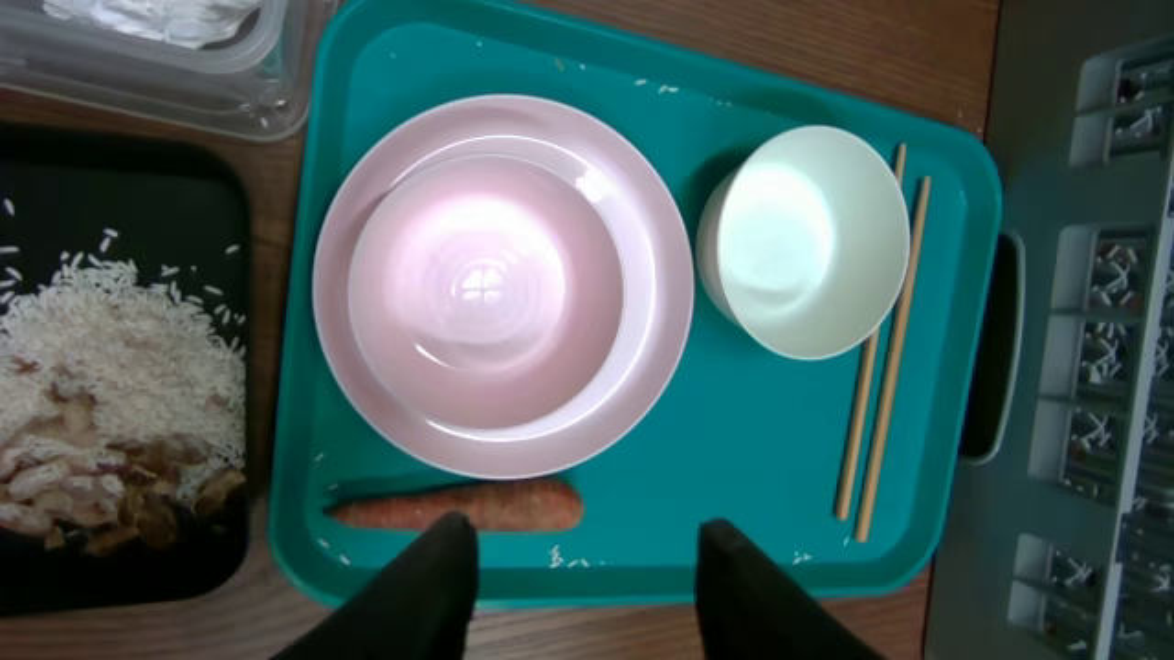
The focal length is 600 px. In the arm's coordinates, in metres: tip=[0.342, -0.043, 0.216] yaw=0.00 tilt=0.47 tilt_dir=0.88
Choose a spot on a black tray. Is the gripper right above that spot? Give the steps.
Black tray: at (87, 182)
Where the gripper would land: (456, 357)
Error right in the image ≈ -0.152 m
Error up in the image ≈ 0.079 m
Image right, in the arm's axes = (cos(yaw), sin(yaw)) = (cos(0.00), sin(0.00)) = (1.000, 0.000)
Image up, in the arm's axes = (-sin(yaw), cos(yaw)) = (0.000, 1.000)
Move = error right × image right + error up × image up = -0.152 × (1.000, 0.000) + 0.079 × (0.000, 1.000) = (-0.152, 0.079) m
New position = tip + move = (0.342, -0.043) + (-0.152, 0.079) = (0.190, 0.036) m
Distance to move = √((-0.152)² + 0.079²) = 0.171 m
Lined up (within 0.02 m)? 0.171 ≥ 0.02, so no
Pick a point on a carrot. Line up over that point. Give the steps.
Carrot: at (536, 505)
Where the gripper would land: (456, 357)
Error right in the image ≈ 0.038 m
Error up in the image ≈ -0.075 m
Image right, in the arm's axes = (cos(yaw), sin(yaw)) = (cos(0.00), sin(0.00)) = (1.000, 0.000)
Image up, in the arm's axes = (-sin(yaw), cos(yaw)) = (0.000, 1.000)
Move = error right × image right + error up × image up = 0.038 × (1.000, 0.000) + (-0.075) × (0.000, 1.000) = (0.038, -0.075) m
New position = tip + move = (0.342, -0.043) + (0.038, -0.075) = (0.380, -0.118) m
Distance to move = √(0.038² + (-0.075)²) = 0.084 m
Lined up to begin with (within 0.02 m)? 0.084 ≥ 0.02, so no
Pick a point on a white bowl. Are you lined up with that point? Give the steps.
White bowl: at (804, 217)
Where the gripper would land: (456, 357)
Error right in the image ≈ 0.203 m
Error up in the image ≈ 0.076 m
Image right, in the arm's axes = (cos(yaw), sin(yaw)) = (cos(0.00), sin(0.00)) = (1.000, 0.000)
Image up, in the arm's axes = (-sin(yaw), cos(yaw)) = (0.000, 1.000)
Move = error right × image right + error up × image up = 0.203 × (1.000, 0.000) + 0.076 × (0.000, 1.000) = (0.203, 0.076) m
New position = tip + move = (0.342, -0.043) + (0.203, 0.076) = (0.545, 0.033) m
Distance to move = √(0.203² + 0.076²) = 0.217 m
Lined up (within 0.02 m)? 0.217 ≥ 0.02, so no
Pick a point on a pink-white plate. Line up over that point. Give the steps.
Pink-white plate: at (503, 259)
Where the gripper would land: (456, 357)
Error right in the image ≈ 0.024 m
Error up in the image ≈ 0.049 m
Image right, in the arm's axes = (cos(yaw), sin(yaw)) = (cos(0.00), sin(0.00)) = (1.000, 0.000)
Image up, in the arm's axes = (-sin(yaw), cos(yaw)) = (0.000, 1.000)
Move = error right × image right + error up × image up = 0.024 × (1.000, 0.000) + 0.049 × (0.000, 1.000) = (0.024, 0.049) m
New position = tip + move = (0.342, -0.043) + (0.024, 0.049) = (0.366, 0.006) m
Distance to move = √(0.024² + 0.049²) = 0.055 m
Lined up to begin with (within 0.02 m)? 0.055 ≥ 0.02, so no
